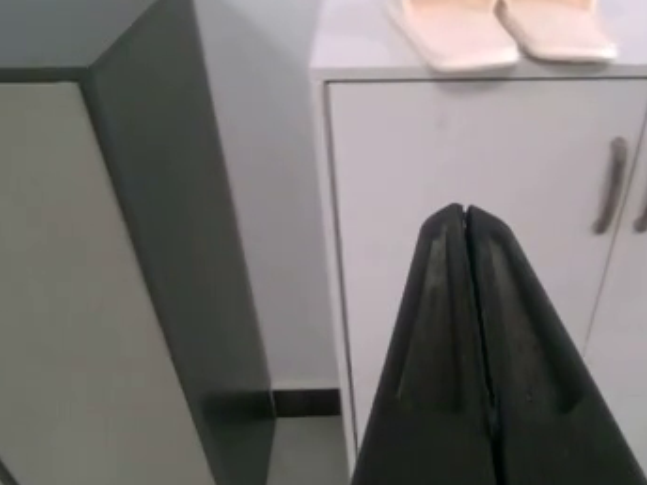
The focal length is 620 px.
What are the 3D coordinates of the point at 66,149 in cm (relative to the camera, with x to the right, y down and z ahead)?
(-18.9, -6.9, 49.2)

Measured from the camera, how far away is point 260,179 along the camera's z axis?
0.77 meters

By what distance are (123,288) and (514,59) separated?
379 millimetres

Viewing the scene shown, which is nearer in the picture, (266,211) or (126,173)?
(126,173)

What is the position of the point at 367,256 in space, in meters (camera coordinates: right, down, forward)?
(0.037, 0.012, 0.497)

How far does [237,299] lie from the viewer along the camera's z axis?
81.5 centimetres

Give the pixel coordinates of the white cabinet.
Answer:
(473, 170)

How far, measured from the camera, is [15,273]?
1.854 feet

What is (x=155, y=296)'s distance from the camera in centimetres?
56.6

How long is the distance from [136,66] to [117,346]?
25.6 cm

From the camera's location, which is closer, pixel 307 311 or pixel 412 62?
pixel 412 62

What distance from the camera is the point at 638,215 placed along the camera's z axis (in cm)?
47.2

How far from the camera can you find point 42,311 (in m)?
0.59

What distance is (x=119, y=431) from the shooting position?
0.67 metres

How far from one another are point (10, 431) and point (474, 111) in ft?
1.92

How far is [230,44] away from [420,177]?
0.32 m

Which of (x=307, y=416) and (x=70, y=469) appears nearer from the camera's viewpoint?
(x=70, y=469)

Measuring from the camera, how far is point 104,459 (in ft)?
2.31
